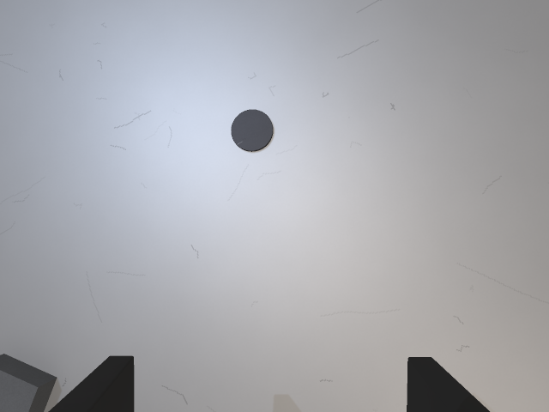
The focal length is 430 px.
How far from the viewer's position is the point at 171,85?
23.3 cm

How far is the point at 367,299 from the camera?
0.21 m

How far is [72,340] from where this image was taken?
0.23m

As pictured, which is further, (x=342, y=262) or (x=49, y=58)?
(x=49, y=58)

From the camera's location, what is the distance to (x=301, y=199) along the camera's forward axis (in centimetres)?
22.1

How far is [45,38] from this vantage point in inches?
9.58

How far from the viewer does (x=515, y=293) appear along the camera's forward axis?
0.680 feet

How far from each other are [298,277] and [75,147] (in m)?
0.14

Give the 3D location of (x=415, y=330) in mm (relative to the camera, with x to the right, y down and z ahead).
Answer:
(69, 61, 210)

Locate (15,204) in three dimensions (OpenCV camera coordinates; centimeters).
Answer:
(-14.2, -0.1, 23.7)

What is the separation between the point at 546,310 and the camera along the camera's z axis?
0.20 meters

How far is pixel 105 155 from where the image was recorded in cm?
23.4

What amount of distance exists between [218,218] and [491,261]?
0.452 feet

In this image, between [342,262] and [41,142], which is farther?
[41,142]

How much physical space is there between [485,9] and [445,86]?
0.147 ft

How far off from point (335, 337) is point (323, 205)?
66 mm

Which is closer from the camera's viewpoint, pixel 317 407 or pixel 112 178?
pixel 317 407

